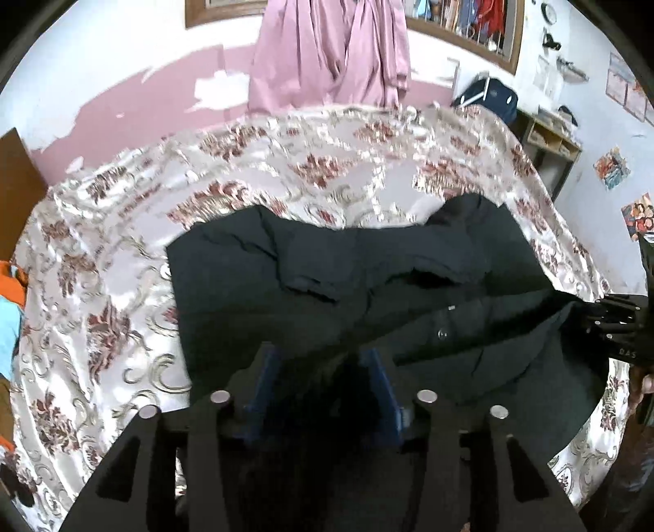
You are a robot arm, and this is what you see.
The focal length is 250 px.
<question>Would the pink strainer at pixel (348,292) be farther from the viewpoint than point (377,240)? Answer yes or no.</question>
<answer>Not visible.</answer>
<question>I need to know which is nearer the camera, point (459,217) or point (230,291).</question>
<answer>Point (230,291).</answer>
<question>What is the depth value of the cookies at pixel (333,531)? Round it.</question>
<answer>No cookies in view.</answer>
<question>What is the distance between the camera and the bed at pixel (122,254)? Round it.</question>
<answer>12 inches.</answer>
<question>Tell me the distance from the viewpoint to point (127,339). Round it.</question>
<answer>9 inches.</answer>
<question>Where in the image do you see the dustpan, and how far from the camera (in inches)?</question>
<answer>Not in view.</answer>
